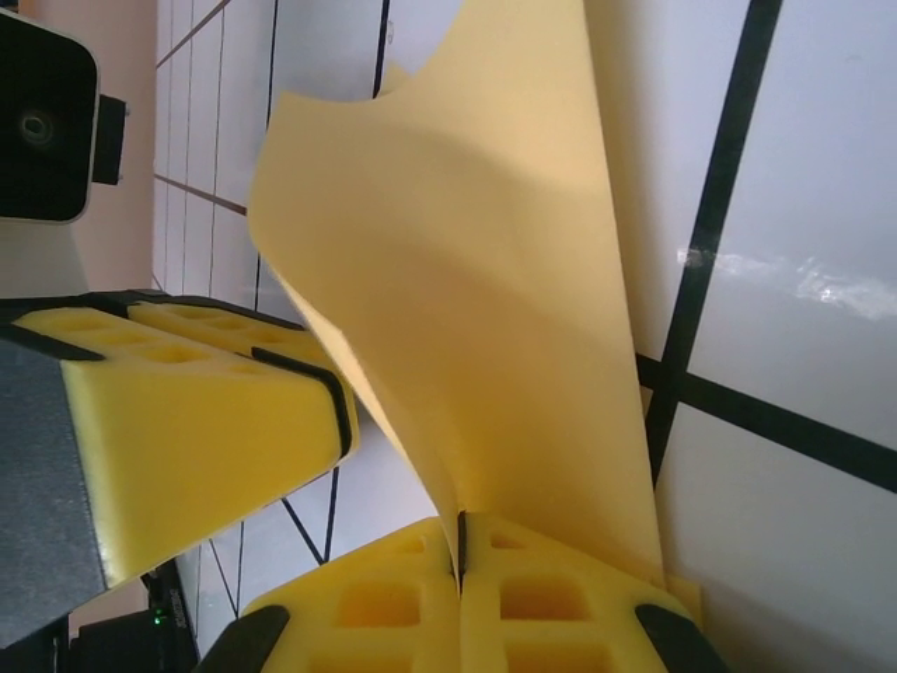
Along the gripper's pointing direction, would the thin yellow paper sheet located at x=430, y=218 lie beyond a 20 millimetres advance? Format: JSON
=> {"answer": true}
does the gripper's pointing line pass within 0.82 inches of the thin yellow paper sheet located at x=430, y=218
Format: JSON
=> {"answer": false}
